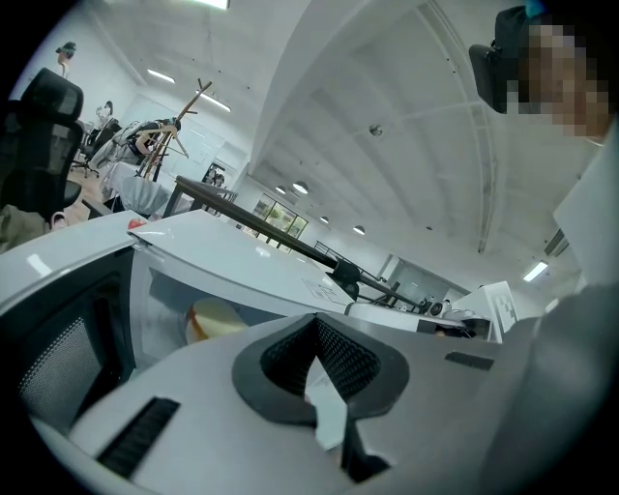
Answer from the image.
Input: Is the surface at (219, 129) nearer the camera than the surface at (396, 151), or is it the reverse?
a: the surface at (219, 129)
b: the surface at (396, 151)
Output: b
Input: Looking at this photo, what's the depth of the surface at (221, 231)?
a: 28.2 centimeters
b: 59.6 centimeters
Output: a
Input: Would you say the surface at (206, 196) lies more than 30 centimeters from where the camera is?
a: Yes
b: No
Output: a
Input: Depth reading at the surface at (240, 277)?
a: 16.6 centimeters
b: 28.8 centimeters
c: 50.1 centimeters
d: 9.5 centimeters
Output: a
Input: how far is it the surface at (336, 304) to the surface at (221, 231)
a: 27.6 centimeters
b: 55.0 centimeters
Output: a
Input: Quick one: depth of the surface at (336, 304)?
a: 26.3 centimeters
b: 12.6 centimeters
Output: a
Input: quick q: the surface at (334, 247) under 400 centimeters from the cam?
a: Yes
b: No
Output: b
